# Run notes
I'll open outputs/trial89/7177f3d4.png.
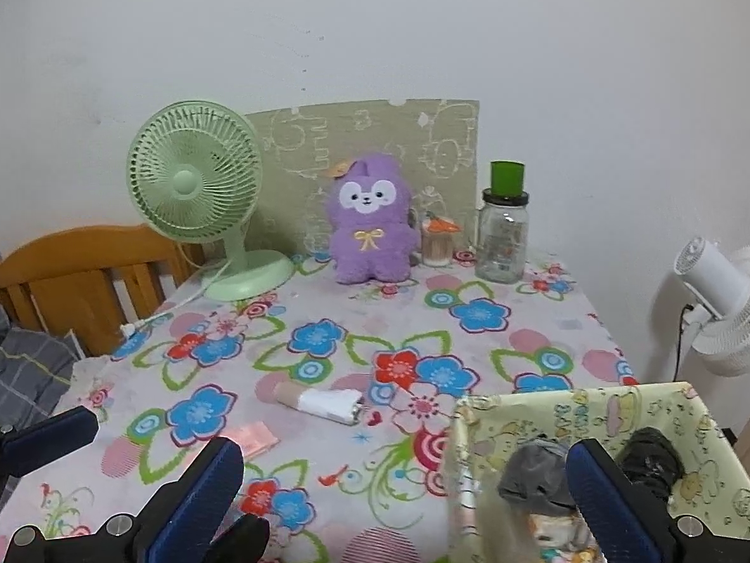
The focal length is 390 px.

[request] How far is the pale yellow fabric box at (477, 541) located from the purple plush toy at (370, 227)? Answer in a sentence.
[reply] A string stretched from the pale yellow fabric box at (477, 541) to the purple plush toy at (370, 227) would measure 19.9 in.
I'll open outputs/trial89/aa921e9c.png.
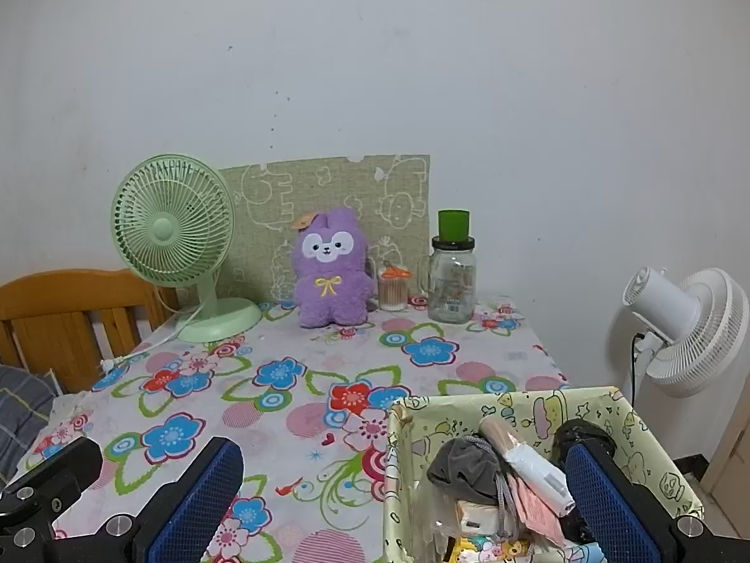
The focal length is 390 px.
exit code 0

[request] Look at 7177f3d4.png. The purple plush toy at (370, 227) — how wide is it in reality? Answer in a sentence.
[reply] Side to side, the width of the purple plush toy at (370, 227) is about 5.2 in.
